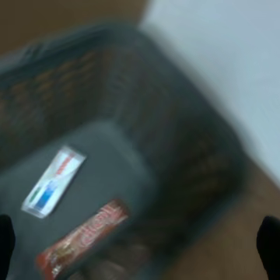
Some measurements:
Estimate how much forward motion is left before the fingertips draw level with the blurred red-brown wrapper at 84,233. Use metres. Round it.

~0.26 metres

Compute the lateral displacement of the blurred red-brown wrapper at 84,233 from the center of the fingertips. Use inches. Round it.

left: 4 inches

